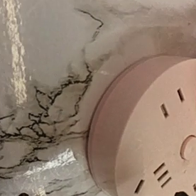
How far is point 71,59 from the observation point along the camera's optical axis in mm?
117

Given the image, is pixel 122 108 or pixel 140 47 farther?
pixel 140 47

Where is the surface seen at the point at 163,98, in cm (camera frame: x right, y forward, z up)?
(3.1, 11.0, 0.0)

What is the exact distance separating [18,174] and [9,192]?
0.012 m

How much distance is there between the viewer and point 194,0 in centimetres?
14.8

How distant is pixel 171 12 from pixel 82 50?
6.6 centimetres

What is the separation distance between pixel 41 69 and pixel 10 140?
0.124ft

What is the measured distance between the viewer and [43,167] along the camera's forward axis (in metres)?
0.120

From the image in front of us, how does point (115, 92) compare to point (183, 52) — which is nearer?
point (115, 92)

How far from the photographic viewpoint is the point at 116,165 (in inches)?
4.11

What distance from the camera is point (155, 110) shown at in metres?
0.109

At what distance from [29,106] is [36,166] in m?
0.032

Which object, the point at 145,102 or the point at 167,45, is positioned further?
the point at 167,45

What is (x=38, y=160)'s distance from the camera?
11.8 cm

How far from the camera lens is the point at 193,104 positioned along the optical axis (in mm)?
121

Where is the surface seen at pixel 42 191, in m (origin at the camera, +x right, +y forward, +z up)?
(-0.030, 0.122, -0.051)

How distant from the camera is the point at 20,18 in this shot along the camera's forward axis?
101 millimetres

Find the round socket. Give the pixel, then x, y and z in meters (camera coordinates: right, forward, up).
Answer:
(153, 140), at (0.027, 0.113, -0.021)
